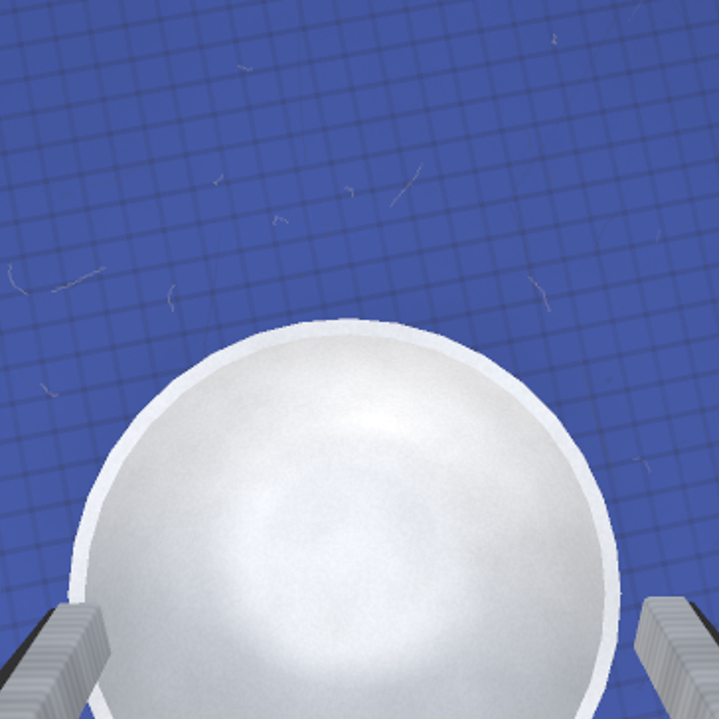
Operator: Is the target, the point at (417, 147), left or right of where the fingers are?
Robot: Right.
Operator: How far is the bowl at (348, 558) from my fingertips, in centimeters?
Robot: Approx. 3.5 cm.
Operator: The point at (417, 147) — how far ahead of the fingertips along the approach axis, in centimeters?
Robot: Approx. 7.8 cm.
